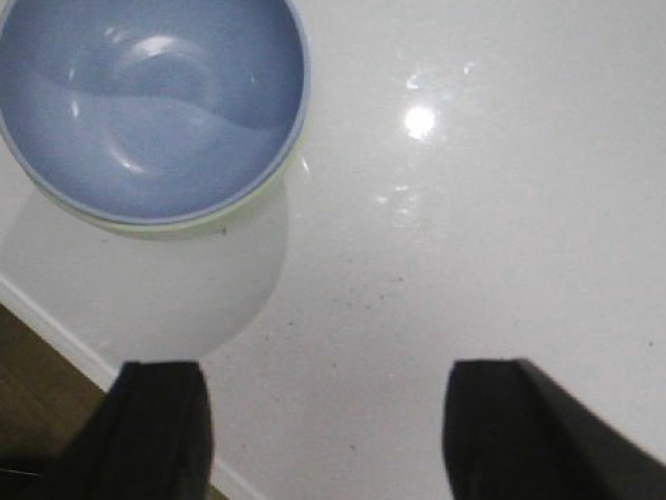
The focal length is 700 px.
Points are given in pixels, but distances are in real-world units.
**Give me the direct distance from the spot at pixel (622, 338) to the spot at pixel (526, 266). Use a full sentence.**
The vector from the spot at pixel (622, 338) to the spot at pixel (526, 266) has a length of 0.055 m.

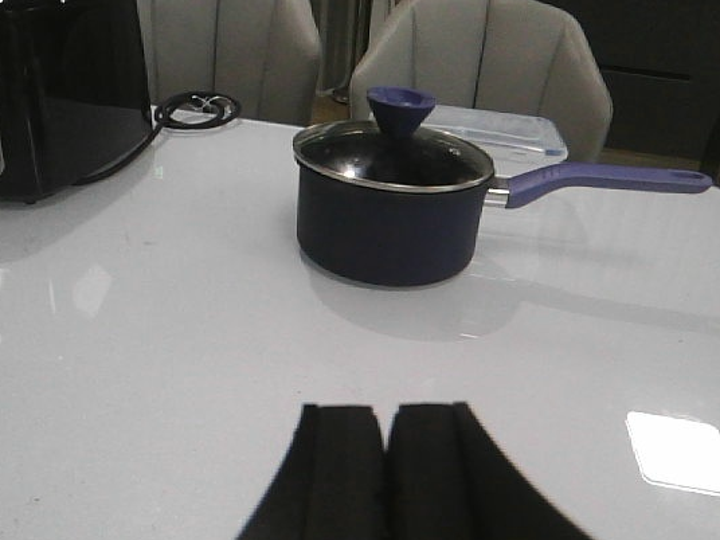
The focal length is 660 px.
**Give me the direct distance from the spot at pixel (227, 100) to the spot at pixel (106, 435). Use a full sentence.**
The vector from the spot at pixel (227, 100) to the spot at pixel (106, 435) has a length of 0.660 m.

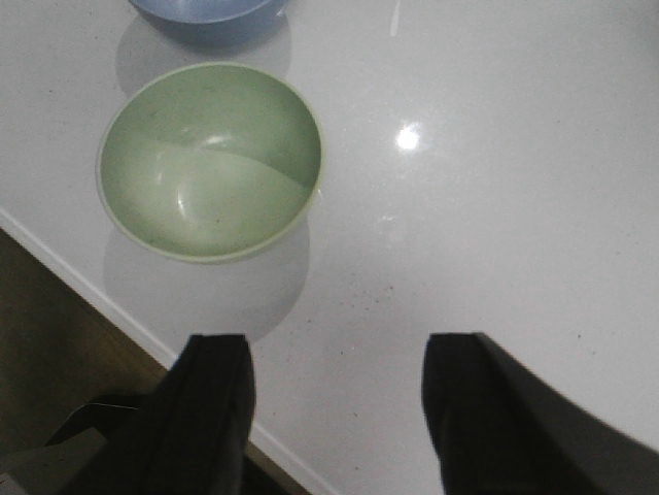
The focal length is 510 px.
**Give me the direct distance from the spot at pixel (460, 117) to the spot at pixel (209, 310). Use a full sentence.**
The vector from the spot at pixel (460, 117) to the spot at pixel (209, 310) has a length of 0.229 m.

